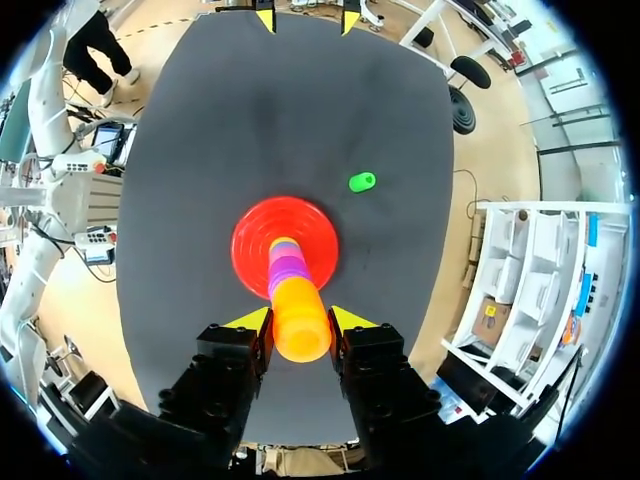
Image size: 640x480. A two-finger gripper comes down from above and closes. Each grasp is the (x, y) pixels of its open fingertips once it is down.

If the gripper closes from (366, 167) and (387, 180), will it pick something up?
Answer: No

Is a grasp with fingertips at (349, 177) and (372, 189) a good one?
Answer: Yes

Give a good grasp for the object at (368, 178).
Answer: [[355, 169], [366, 195]]

